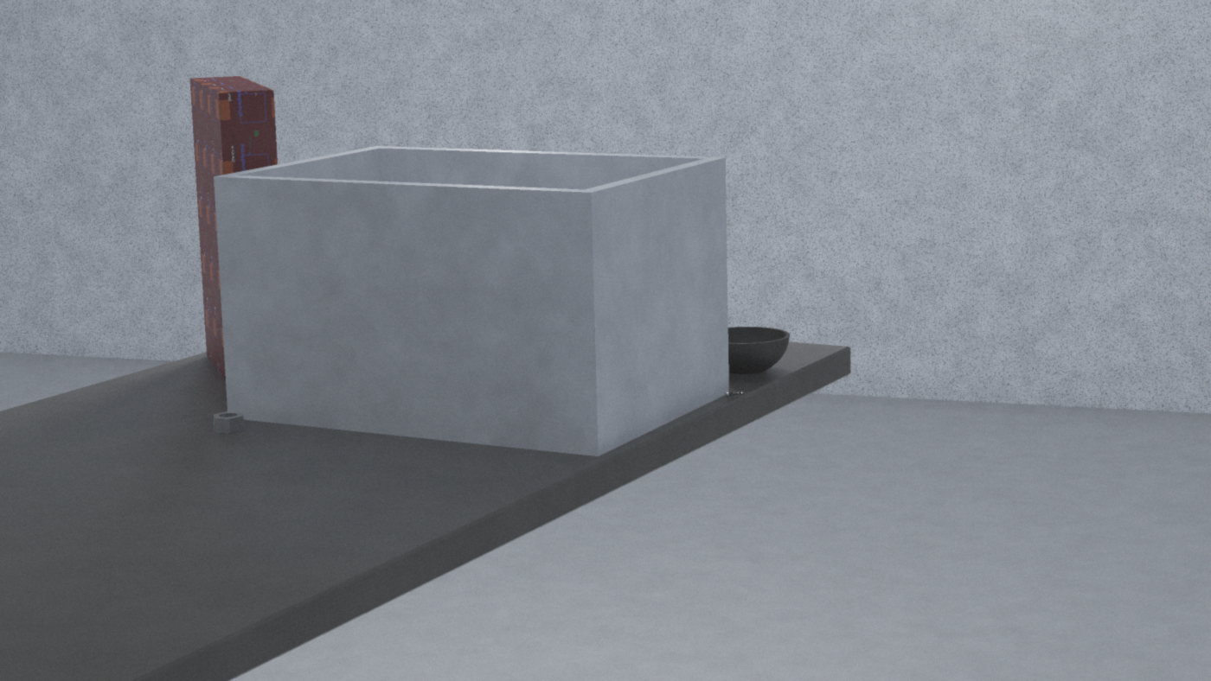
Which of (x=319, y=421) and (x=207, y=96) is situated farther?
(x=207, y=96)

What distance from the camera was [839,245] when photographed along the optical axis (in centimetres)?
519.8

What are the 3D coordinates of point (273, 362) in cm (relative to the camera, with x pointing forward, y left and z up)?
(196.2, 29.5, -2.0)

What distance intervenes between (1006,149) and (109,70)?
2353 millimetres

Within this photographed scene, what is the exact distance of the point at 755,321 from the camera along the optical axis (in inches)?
208.83

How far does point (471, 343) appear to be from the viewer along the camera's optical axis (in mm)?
1861

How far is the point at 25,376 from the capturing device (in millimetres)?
5722

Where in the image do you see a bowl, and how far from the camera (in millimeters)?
(755,348), 2100 millimeters

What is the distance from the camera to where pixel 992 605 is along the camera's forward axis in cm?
366.5

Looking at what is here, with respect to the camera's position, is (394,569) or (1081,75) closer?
(394,569)

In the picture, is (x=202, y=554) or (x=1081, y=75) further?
(x=1081, y=75)

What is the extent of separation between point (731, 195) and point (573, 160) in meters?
3.222

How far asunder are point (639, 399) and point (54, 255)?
4.336m

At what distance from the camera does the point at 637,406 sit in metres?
1.882

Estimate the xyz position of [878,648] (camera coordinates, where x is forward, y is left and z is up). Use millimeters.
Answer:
(3467, -429, -485)

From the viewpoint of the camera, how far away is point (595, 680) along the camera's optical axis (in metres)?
3.355

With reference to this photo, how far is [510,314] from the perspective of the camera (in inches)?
72.34

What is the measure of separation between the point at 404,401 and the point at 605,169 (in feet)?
1.019
